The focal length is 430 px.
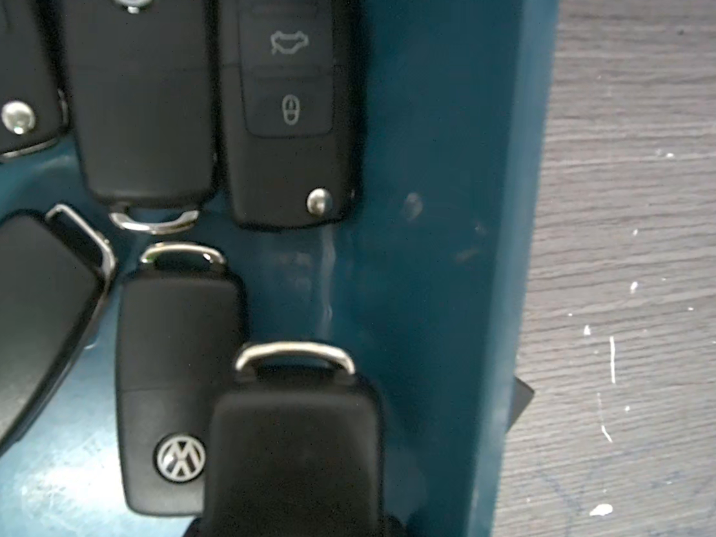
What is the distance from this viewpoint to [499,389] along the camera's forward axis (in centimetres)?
6.9

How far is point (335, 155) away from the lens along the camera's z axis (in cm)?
9.8

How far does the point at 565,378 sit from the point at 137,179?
5.78 inches

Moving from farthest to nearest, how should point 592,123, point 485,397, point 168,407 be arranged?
point 592,123, point 168,407, point 485,397

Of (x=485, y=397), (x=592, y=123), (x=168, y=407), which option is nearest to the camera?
(x=485, y=397)

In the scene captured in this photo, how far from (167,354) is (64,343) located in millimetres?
22

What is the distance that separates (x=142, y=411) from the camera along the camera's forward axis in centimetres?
9.5

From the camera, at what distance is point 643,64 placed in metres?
0.147

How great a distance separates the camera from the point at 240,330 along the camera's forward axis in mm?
101

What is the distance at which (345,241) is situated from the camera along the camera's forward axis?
117 millimetres

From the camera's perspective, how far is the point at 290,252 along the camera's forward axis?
11.6cm

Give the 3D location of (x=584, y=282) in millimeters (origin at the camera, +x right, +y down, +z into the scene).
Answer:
(74, 5, 154)

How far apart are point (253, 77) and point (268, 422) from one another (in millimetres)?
65

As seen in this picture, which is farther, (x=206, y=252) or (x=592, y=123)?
(x=592, y=123)

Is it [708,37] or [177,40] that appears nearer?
[177,40]

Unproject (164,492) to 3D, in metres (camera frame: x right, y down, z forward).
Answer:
(-0.047, 0.050, 0.097)

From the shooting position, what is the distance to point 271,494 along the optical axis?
0.073 metres

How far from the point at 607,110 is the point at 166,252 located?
0.137 metres

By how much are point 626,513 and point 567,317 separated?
0.267 feet

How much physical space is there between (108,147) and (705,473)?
23.0 cm

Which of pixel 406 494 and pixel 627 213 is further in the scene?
pixel 627 213

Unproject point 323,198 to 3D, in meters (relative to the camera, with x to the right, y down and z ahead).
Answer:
(-0.009, -0.015, 0.099)

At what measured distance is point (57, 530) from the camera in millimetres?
115
